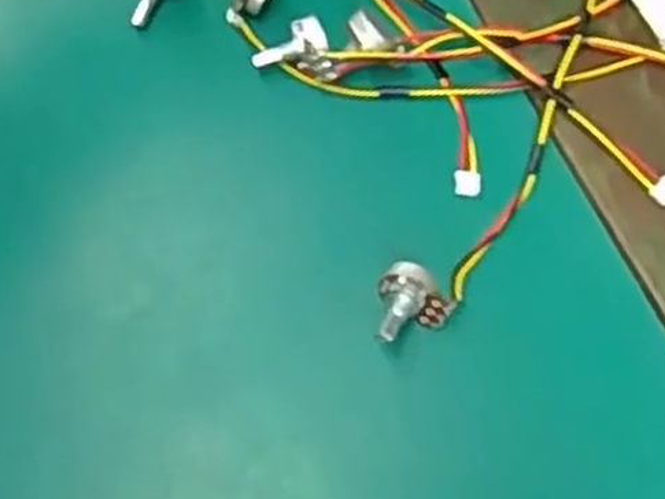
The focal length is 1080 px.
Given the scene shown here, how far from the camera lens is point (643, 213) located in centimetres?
33.5

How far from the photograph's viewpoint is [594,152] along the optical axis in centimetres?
34.1

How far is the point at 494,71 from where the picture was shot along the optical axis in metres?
0.35

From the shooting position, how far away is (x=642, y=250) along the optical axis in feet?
1.09

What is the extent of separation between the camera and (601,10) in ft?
1.15

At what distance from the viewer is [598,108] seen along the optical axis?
1.127 feet
